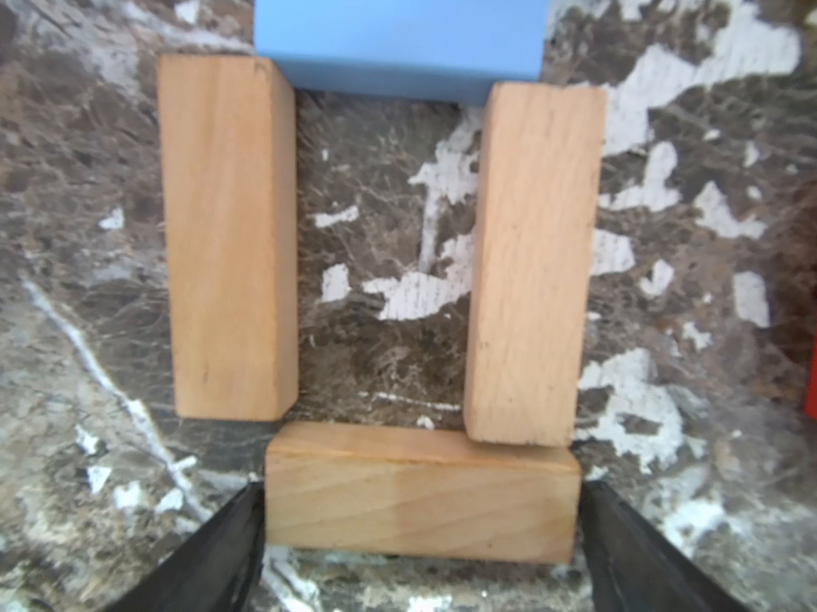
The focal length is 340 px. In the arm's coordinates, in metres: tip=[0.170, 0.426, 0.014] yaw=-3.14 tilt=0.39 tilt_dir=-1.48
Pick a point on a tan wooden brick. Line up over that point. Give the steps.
Tan wooden brick: pixel (420, 508)
Spot straight below the gripper: (425, 503)
Gap right in the picture ~ -0.001 m
Gap up in the picture ~ 0.005 m
Picture right, in the arm's axes = (cos(yaw), sin(yaw)) = (cos(-3.14), sin(-3.14)) = (-1.000, -0.002)
Picture up, in the arm's axes = (-sin(yaw), cos(yaw)) = (0.002, -1.000)
Move = gap right * picture right + gap up * picture up = -0.001 * (-1.000, -0.002) + 0.005 * (0.002, -1.000) = (0.001, -0.005) m
Goal = tip + move = (0.170, 0.426) + (0.001, -0.005) = (0.171, 0.421) m
Distance to move = sqrt(0.001**2 + (-0.005)**2) = 0.005 m
Lined up before the move (within 0.02 m)? 0.005 < 0.02, so yes
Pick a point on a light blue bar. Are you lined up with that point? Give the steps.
Light blue bar: pixel (398, 42)
Spot straight below the gripper: (425, 503)
Gap right in the picture ~ -0.006 m
Gap up in the picture ~ 0.104 m
Picture right, in the arm's axes = (cos(yaw), sin(yaw)) = (cos(-3.14), sin(-3.14)) = (-1.000, -0.002)
Picture up, in the arm's axes = (-sin(yaw), cos(yaw)) = (0.002, -1.000)
Move = gap right * picture right + gap up * picture up = -0.006 * (-1.000, -0.002) + 0.104 * (0.002, -1.000) = (0.006, -0.104) m
Goal = tip + move = (0.170, 0.426) + (0.006, -0.104) = (0.176, 0.322) m
Distance to move = sqrt(0.006**2 + (-0.104)**2) = 0.104 m
Lined up (within 0.02 m)? 0.104 >= 0.02, so no
